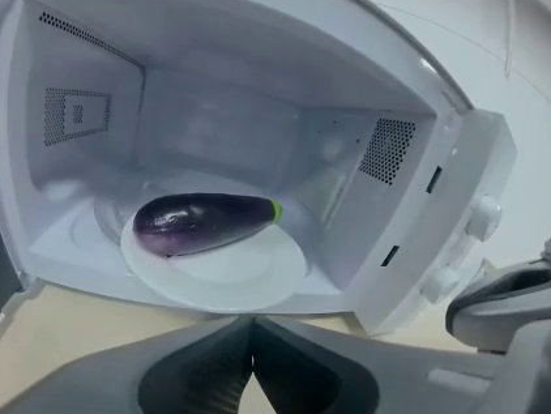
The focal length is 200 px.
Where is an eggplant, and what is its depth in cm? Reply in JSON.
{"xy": [204, 220], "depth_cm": 14.1}
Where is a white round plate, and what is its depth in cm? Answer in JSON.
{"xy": [223, 273], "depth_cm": 14.6}
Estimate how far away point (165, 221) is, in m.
0.12
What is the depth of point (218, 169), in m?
0.37
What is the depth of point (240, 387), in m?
0.09
